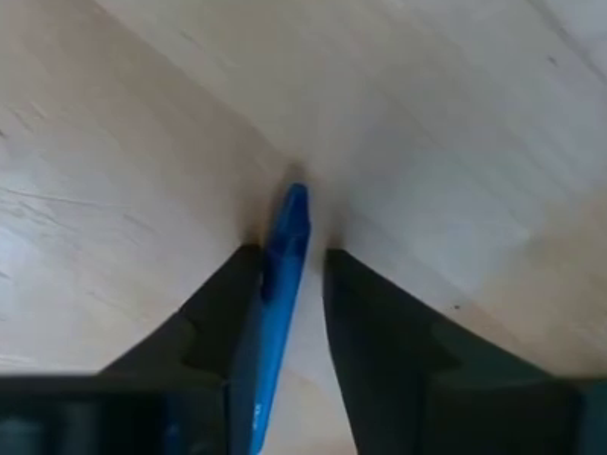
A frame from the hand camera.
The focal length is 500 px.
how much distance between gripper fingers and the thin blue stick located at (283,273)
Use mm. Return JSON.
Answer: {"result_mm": 14}
